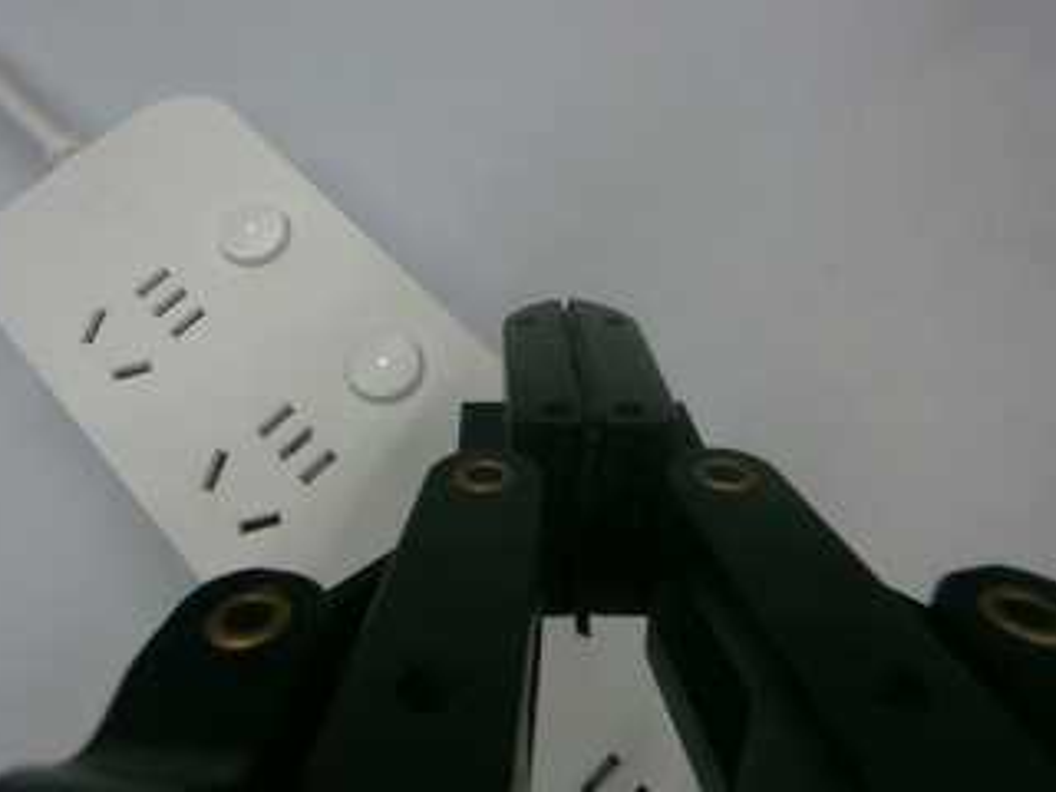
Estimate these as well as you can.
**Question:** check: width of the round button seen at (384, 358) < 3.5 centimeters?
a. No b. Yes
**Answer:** b

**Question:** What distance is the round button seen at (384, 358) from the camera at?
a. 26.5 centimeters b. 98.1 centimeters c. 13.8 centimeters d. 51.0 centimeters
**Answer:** c

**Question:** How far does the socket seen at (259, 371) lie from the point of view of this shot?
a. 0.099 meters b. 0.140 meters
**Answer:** b

